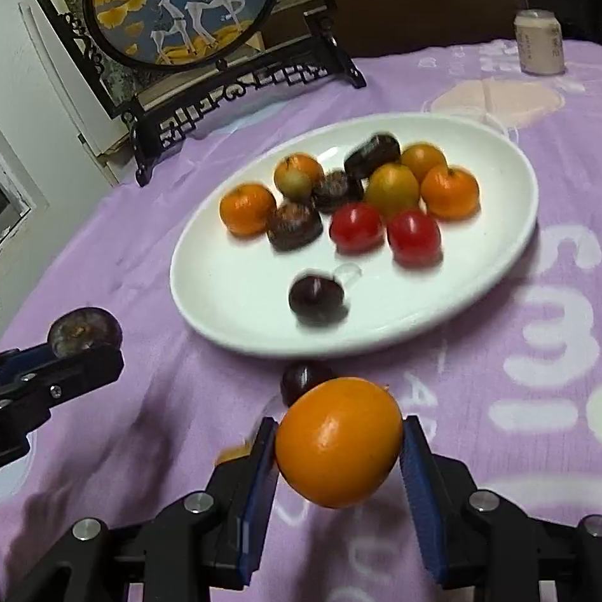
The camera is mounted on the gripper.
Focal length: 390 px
Could you figure out which of the orange fruit and the pale can is farther away?
=> the pale can
Judging by the image, how wide do you think the orange fruit is? No need to be exact.
=> 4 centimeters
What's the 3D distance the black stand at (196, 10) to the pale can at (540, 42)? No need to be exact.
=> 49 centimeters
